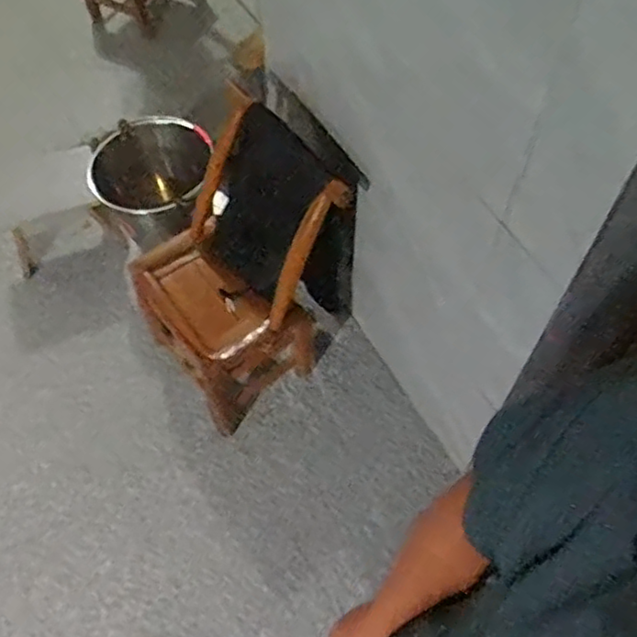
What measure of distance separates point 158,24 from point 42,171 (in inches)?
26.68

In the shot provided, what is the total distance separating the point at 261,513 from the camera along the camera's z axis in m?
1.49

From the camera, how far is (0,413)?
1687 mm

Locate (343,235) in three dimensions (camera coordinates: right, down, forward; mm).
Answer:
(55, -180, 1382)

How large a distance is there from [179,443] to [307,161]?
774mm

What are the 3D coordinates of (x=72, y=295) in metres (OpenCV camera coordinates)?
(-0.704, -0.067, 1.826)

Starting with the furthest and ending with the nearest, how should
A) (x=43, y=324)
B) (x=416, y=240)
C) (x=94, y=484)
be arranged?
(x=43, y=324), (x=94, y=484), (x=416, y=240)

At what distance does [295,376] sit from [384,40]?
0.92m

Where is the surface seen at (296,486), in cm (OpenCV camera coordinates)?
(-5.2, 40.0, 152.1)

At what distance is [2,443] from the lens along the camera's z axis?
163.6 cm

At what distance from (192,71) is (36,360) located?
3.957 ft

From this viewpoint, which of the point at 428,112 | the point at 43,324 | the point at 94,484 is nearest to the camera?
the point at 428,112

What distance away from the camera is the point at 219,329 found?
1.45 meters

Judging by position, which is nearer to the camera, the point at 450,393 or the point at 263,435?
the point at 450,393

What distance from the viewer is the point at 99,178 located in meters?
1.63

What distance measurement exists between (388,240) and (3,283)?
122.1cm

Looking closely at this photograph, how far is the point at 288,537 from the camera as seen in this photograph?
1463 millimetres

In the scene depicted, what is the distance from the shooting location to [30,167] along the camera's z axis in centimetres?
207.9

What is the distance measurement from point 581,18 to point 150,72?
1.99 m

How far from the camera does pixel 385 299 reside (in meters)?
1.40

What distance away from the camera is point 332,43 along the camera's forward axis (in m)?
1.08

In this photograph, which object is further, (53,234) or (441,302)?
(53,234)

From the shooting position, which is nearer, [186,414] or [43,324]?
[186,414]
